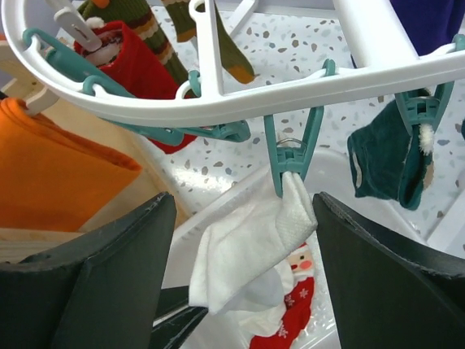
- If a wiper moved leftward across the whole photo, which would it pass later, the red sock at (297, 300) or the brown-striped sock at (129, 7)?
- the brown-striped sock
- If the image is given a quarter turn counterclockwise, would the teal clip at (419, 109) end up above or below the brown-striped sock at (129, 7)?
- above
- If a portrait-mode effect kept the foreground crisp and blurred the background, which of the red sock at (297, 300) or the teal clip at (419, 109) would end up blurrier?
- the red sock
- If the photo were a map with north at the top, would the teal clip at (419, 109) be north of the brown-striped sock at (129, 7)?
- no
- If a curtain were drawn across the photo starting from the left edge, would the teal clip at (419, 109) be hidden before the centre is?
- no
